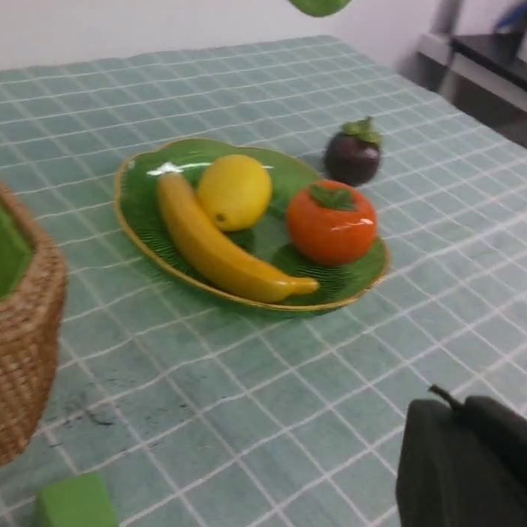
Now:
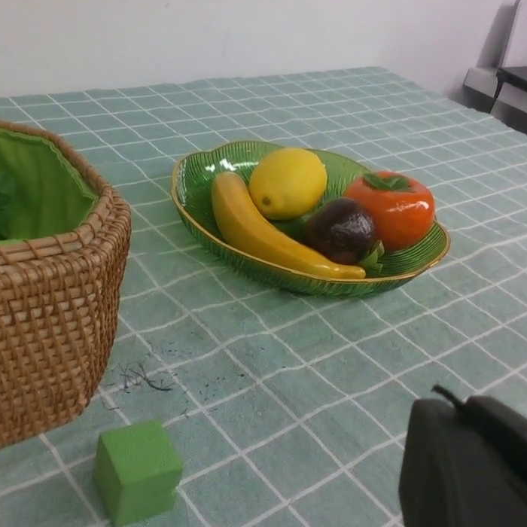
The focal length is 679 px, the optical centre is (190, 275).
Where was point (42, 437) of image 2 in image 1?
out of view
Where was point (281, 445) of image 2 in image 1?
[217, 481]
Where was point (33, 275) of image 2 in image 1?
out of view
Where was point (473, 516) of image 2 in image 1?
on the gripper
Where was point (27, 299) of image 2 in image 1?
out of view
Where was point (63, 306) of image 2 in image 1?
out of view
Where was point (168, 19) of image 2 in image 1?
out of view
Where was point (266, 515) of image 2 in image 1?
out of view
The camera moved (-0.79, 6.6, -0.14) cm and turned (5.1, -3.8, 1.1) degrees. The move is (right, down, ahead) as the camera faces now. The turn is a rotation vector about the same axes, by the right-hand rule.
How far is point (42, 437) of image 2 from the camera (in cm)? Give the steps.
Same point in image 1: out of view, so can't triangulate
Depth ≈ 39.9 cm
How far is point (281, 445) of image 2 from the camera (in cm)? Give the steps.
Same point in image 1: (217, 481)
Lens distortion: small
Without the rotation = (217, 481) rotated by (-5.1, 3.8, -1.1) degrees = (269, 549)
Disparity in y = 549 - 445 = 104 px
Pixels from centre = 549 - 275 = 274 px
Depth = (focal length · move down - pixels from centre · move ahead) / disparity = (679 · 6.6 - 274 · (-0.14)) / 104 = (4481.4 - (-38.36)) / 104 = 4519.76 / 104 = 43.5 cm
